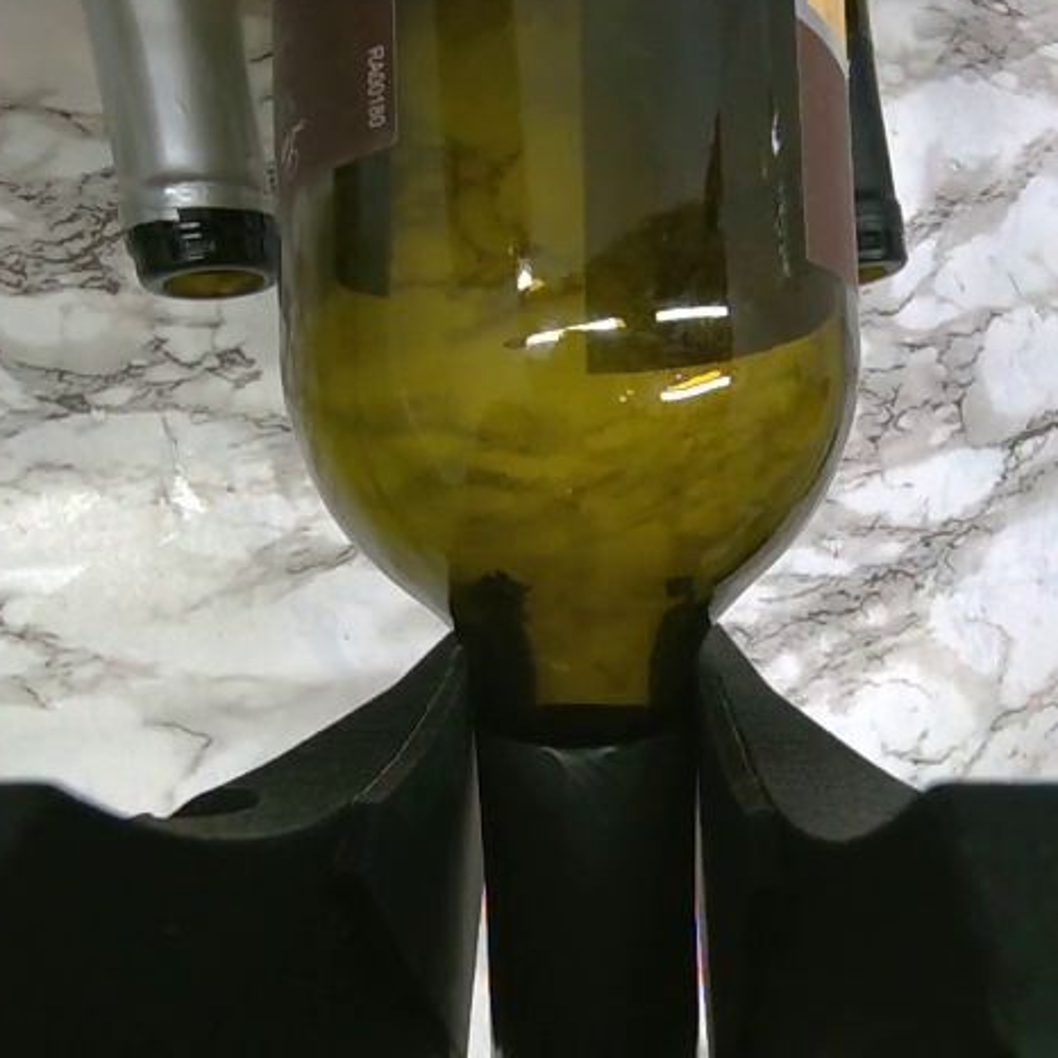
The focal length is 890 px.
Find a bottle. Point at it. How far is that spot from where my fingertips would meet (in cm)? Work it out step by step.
Where the fingertips would meet: at (593, 637), depth: about 14.9 cm
Bottle: at (164, 30), depth: about 16.2 cm
Ahead = object depth - fingertip depth = 16.2 - 14.9 = 1.3 cm
Right of the fingertips: about -8.0 cm
Down from the fingertips: about -11.0 cm
Distance = sqrt(ahead^2 + right^2 + down^2) = sqrt(1.3^2 + (-8.0)^2 + (-11.0)^2) = 13.7 cm
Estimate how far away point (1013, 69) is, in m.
0.35
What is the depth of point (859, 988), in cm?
5.1
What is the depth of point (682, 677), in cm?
11.9
